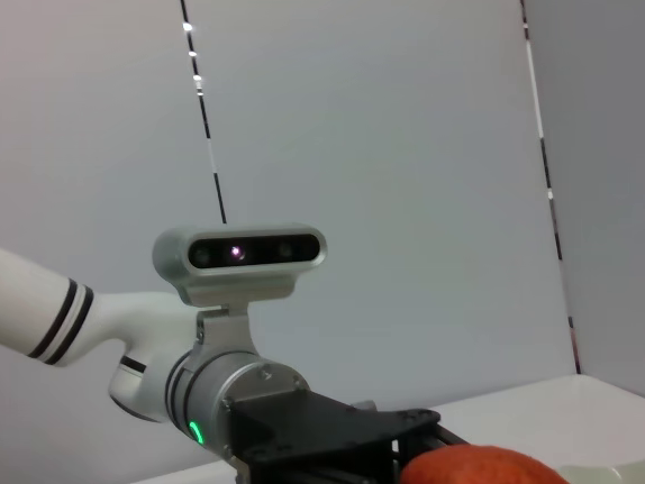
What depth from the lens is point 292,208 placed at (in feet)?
2.67

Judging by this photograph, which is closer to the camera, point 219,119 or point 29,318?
point 29,318

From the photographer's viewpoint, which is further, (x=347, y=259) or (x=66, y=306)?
(x=347, y=259)

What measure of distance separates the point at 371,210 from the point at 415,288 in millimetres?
112

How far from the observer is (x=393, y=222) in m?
0.83

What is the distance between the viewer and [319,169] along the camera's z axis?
812 mm

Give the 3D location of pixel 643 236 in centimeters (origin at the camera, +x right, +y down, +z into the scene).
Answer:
(32.8, -0.6, 70.1)

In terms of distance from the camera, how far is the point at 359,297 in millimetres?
835

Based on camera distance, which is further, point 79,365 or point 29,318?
point 79,365

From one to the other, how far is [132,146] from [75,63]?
0.11 metres

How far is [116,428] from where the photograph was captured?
790 millimetres

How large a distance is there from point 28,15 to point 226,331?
1.783 feet

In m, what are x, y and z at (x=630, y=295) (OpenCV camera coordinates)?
(0.334, 0.058, 0.742)

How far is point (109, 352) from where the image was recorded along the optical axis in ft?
2.56

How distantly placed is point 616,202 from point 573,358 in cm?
23.7

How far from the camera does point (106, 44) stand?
0.77 m

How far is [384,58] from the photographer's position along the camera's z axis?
0.81m

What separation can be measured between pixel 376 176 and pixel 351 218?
5.9cm

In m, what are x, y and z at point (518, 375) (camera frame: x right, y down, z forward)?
(0.249, 0.170, 0.867)

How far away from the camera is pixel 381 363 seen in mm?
846

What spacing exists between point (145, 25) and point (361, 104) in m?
0.26
